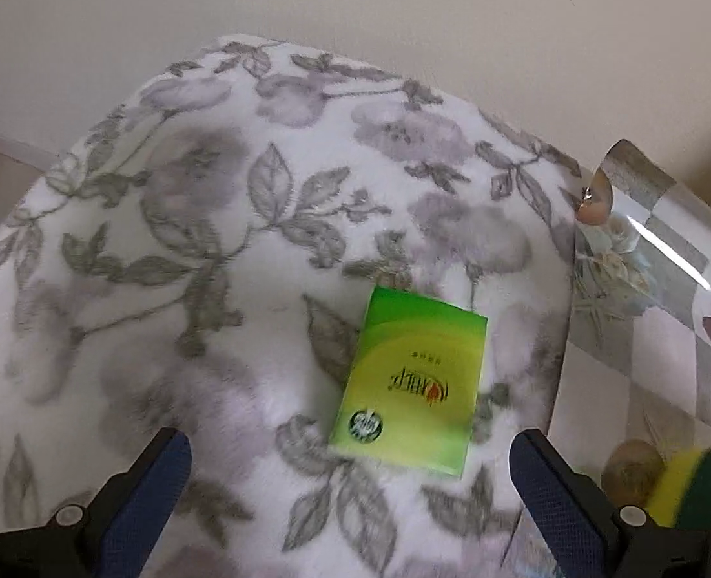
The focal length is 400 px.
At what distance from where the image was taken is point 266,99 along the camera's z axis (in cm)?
23.3

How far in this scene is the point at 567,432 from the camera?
0.509 ft

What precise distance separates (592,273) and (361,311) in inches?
5.52

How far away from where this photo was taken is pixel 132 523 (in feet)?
0.21

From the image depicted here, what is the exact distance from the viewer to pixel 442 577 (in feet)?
0.40

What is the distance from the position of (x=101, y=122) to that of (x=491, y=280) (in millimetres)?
263

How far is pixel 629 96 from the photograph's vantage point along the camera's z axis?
20.7 centimetres

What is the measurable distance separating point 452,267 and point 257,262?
92 millimetres

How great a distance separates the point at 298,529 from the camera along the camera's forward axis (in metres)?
0.12

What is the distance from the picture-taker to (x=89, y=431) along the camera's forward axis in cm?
12.8

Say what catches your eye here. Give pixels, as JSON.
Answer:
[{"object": "sponge", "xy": [691, 488]}]

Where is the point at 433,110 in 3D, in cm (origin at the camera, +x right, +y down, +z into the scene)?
(5.3, -12.2, 24.8)

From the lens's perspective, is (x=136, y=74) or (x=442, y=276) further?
(x=136, y=74)

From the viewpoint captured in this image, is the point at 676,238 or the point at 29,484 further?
the point at 676,238

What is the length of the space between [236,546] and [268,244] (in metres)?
0.13

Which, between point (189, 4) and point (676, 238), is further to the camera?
point (189, 4)

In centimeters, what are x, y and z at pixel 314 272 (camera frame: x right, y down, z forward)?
(-1.8, -0.7, 17.6)

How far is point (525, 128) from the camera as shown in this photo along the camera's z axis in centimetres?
26.0
